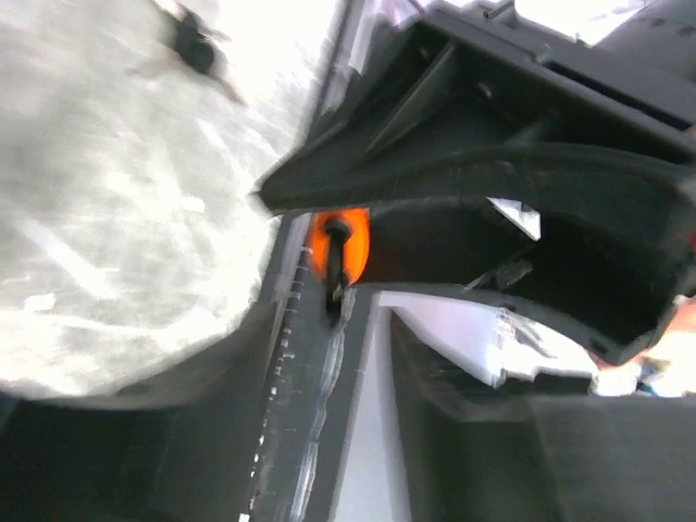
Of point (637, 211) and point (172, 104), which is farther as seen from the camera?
point (172, 104)

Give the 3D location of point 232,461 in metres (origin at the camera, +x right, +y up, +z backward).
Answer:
(-0.024, -0.041, -0.089)

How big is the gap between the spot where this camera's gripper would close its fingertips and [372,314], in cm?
30.0

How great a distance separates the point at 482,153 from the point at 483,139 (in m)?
0.017

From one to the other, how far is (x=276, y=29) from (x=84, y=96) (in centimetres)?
17.2

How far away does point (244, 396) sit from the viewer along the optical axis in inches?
3.84

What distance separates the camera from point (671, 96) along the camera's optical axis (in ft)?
0.315

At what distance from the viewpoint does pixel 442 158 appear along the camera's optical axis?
11.2 cm

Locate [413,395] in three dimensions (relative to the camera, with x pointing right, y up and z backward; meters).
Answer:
(0.012, -0.023, -0.076)

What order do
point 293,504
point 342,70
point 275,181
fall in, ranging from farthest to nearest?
point 342,70 > point 293,504 > point 275,181

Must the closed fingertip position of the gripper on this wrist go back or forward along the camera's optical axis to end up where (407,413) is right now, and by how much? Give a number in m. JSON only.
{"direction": "back", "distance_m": 0.068}

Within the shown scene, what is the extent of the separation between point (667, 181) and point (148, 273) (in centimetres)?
26.0

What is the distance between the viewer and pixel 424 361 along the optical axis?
3.67 inches

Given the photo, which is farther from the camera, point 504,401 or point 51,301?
point 51,301

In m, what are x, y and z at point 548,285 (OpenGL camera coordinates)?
(0.070, -0.008, -0.148)

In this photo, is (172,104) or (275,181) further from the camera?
(172,104)

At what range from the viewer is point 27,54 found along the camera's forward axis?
0.213m

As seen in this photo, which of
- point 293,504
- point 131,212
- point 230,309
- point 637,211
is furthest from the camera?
point 293,504

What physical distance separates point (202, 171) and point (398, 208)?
0.542ft

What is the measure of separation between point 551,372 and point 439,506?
1.115m

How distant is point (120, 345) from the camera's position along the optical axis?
249mm

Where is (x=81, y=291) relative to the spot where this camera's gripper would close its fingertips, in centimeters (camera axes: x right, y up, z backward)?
(-14.0, 0.2, -8.3)

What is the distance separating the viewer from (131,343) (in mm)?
254

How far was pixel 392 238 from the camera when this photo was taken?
0.179 meters

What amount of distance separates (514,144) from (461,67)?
0.038 metres

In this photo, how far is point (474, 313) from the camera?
26.27 inches

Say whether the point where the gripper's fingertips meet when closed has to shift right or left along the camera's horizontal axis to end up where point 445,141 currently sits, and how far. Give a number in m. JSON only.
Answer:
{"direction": "right", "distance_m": 0.034}
